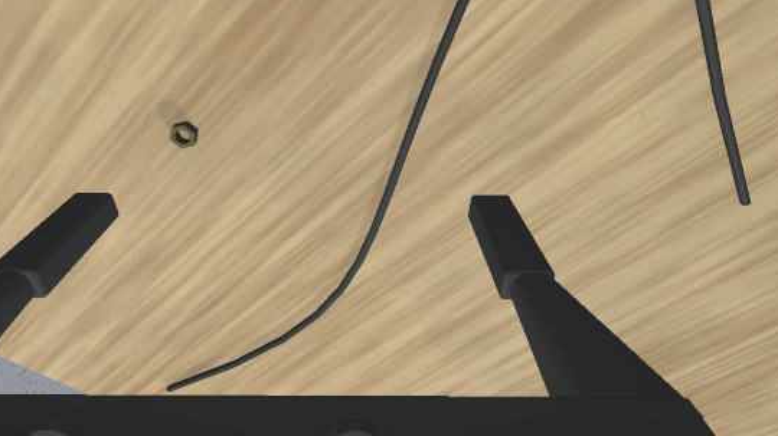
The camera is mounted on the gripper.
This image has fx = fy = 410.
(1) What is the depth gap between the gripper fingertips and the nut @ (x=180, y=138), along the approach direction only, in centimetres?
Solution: That'd be 6.9 centimetres.
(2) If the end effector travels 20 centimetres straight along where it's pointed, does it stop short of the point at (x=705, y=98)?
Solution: no
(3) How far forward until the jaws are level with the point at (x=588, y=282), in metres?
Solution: Roughly 0.080 metres.
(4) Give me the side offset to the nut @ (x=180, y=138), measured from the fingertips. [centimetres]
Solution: From here, 5.9 centimetres left.
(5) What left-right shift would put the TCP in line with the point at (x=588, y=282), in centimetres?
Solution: For the point at (x=588, y=282): 14.5 centimetres right.
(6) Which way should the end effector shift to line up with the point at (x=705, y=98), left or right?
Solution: Right, no doubt.
